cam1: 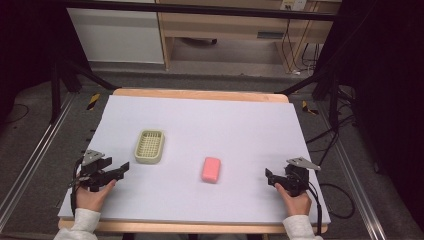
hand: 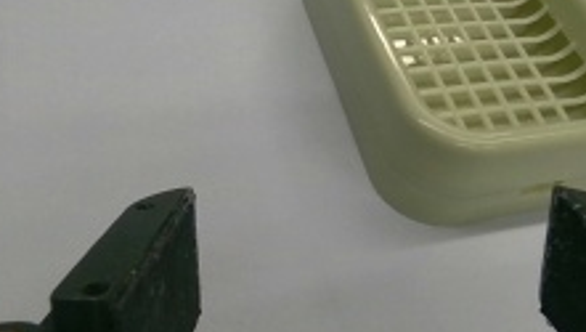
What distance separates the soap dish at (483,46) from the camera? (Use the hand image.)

7.6 in

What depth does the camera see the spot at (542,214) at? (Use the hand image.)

6.7 in

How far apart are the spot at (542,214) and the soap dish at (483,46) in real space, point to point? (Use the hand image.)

2.3 in

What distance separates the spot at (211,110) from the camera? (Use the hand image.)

7.3 in

